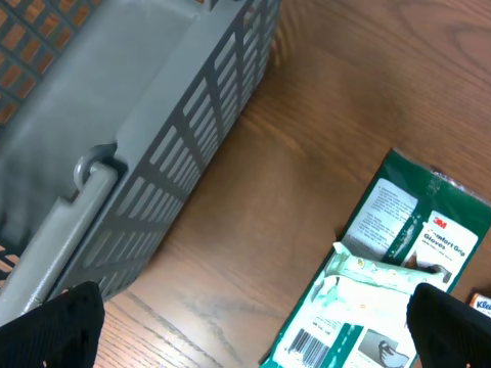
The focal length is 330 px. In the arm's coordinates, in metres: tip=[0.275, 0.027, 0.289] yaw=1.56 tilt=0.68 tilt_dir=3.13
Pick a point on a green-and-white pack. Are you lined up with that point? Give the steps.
Green-and-white pack: at (420, 220)
Going straight down, the gripper lands at: (250, 269)
Gap right in the picture: about 0.195 m
Gap up in the picture: about 0.057 m
Picture right, in the arm's axes = (cos(yaw), sin(yaw)) = (cos(1.56), sin(1.56)) = (0.011, 1.000)
Picture up, in the arm's axes = (-sin(yaw), cos(yaw)) = (-1.000, 0.011)
Move = gap right * picture right + gap up * picture up = 0.195 * (0.011, 1.000) + 0.057 * (-1.000, 0.011) = (-0.055, 0.196) m
Goal = tip + move = (0.275, 0.027) + (-0.055, 0.196) = (0.220, 0.223) m
Distance to move = sqrt((-0.055)^2 + 0.196^2) = 0.204 m
Lined up (within 0.02 m)? 0.204 >= 0.02, so no
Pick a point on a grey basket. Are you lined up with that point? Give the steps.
Grey basket: at (78, 122)
Going straight down, the gripper lands at: (250, 269)
Gap right in the picture: about -0.213 m
Gap up in the picture: about 0.173 m
Picture right, in the arm's axes = (cos(yaw), sin(yaw)) = (cos(1.56), sin(1.56)) = (0.011, 1.000)
Picture up, in the arm's axes = (-sin(yaw), cos(yaw)) = (-1.000, 0.011)
Move = gap right * picture right + gap up * picture up = -0.213 * (0.011, 1.000) + 0.173 * (-1.000, 0.011) = (-0.175, -0.211) m
Goal = tip + move = (0.275, 0.027) + (-0.175, -0.211) = (0.100, -0.184) m
Distance to move = sqrt((-0.175)^2 + (-0.211)^2) = 0.274 m
Lined up (within 0.02 m)? 0.274 >= 0.02, so no
